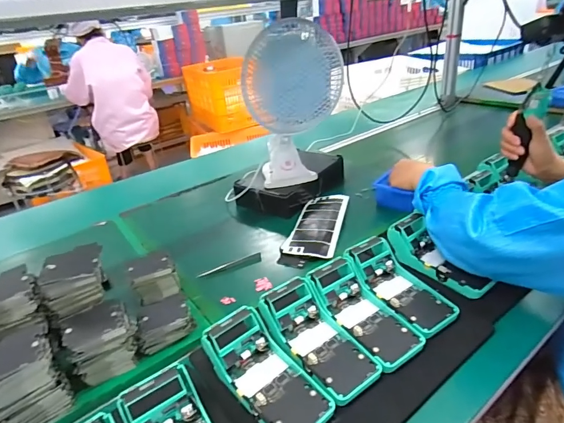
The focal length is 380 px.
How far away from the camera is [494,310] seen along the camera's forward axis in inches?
21.48

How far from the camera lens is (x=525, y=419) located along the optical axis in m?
0.607

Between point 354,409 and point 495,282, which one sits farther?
point 495,282

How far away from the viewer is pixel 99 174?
84.53 inches

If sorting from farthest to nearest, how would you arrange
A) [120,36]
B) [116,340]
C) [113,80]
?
[120,36], [113,80], [116,340]

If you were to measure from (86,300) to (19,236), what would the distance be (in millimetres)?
1055

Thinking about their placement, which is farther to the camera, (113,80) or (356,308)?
(113,80)

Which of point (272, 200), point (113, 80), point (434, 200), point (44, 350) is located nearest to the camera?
point (44, 350)

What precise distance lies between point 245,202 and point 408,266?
0.407m

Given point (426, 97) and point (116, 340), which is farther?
point (426, 97)

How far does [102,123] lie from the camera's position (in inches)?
86.18

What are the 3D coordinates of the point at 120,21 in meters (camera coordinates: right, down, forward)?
(-1.008, -1.186, 2.352)

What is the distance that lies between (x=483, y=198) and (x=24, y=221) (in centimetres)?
147.2

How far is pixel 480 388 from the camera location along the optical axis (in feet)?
1.476

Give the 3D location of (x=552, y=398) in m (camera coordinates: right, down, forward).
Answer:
(0.423, 0.293, 0.590)

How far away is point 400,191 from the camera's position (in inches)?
29.06

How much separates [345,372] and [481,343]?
0.646 ft

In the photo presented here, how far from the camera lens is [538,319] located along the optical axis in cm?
53.1

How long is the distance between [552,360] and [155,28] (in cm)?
272.2

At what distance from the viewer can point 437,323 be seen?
50.7 centimetres

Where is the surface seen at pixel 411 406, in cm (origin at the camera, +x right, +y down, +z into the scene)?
(15.1, 22.7, 44.0)

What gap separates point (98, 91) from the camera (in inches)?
83.03

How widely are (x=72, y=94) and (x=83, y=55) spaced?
0.265m
